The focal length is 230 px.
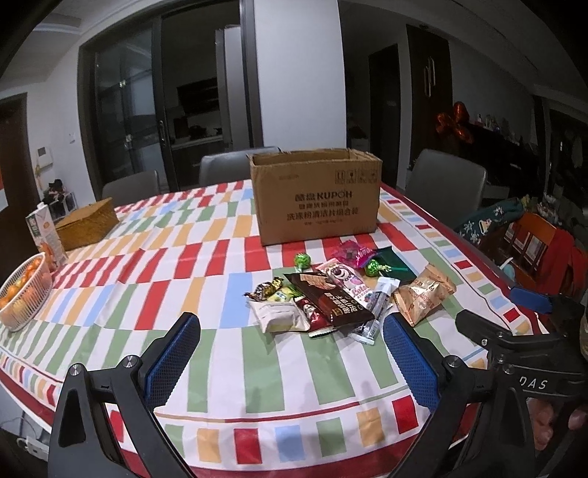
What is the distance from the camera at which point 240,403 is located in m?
0.182

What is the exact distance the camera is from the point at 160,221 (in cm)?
57.1

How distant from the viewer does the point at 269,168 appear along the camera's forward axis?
0.342m

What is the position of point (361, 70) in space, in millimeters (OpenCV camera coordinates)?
(1148, -2935, 2684)

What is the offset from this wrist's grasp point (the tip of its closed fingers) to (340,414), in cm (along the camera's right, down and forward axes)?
(4.6, 11.8, 3.6)

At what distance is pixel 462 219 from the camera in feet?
2.065

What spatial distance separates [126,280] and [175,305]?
15.7 centimetres

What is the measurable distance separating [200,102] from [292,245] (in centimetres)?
367.7

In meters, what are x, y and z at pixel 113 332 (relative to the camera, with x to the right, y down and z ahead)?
(-0.271, 0.124, 0.247)

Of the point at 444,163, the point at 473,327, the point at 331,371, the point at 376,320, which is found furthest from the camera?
the point at 444,163

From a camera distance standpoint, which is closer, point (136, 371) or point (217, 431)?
point (136, 371)

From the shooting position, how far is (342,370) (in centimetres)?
21.0

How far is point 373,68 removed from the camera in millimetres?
2492

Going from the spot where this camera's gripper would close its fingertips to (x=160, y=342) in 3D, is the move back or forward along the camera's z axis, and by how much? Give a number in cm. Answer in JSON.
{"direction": "back", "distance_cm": 5.3}

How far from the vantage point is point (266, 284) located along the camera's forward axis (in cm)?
30.7

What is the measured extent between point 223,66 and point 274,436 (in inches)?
78.84

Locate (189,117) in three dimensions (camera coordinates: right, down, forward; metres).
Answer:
(-1.682, -2.177, 2.982)

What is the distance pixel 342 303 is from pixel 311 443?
15.6 centimetres

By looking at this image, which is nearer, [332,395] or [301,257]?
[332,395]

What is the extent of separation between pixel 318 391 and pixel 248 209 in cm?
48.2

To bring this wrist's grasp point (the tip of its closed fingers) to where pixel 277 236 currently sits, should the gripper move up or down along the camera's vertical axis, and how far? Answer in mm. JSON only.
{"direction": "up", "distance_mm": 59}

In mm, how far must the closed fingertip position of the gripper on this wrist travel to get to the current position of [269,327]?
119

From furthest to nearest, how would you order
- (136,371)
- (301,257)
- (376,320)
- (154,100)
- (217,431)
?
(154,100) > (301,257) > (376,320) > (217,431) > (136,371)

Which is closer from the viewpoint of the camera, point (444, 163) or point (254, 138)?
point (444, 163)

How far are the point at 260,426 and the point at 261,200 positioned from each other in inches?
12.67

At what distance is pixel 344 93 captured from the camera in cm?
127.6

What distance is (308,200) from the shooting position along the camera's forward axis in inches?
15.01
